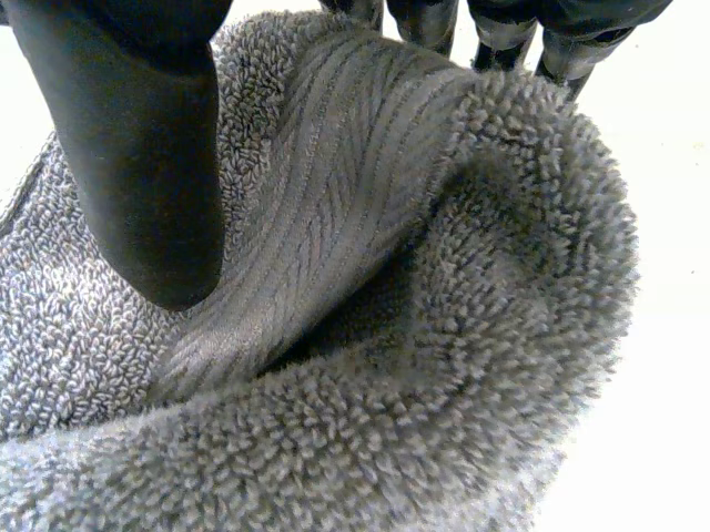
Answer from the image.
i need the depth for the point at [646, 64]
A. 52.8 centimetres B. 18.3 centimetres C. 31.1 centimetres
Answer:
A. 52.8 centimetres
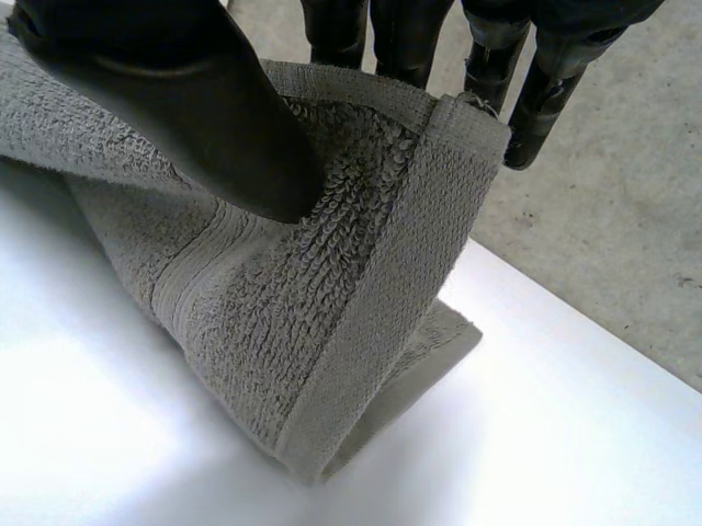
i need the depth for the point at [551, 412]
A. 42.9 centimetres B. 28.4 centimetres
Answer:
A. 42.9 centimetres
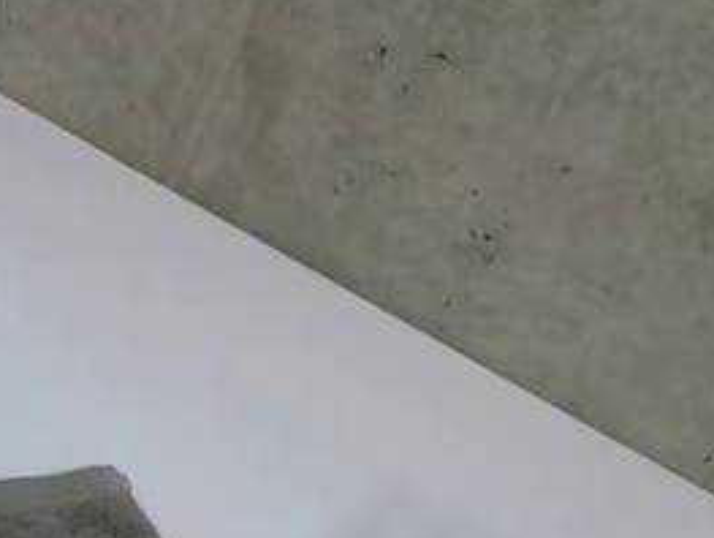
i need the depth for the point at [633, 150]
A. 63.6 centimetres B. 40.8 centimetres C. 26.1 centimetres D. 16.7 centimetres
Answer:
A. 63.6 centimetres
